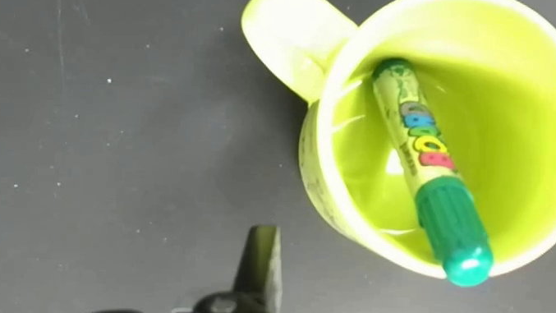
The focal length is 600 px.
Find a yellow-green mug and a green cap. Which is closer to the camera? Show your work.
Yellow-green mug: pixel (506, 85), depth ≈ 21.9 cm
Green cap: pixel (448, 214), depth ≈ 17.5 cm
Depths: 17.5 < 21.9
Answer: green cap
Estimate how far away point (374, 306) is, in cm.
27.1
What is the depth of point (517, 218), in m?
0.201
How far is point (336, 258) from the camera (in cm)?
26.9
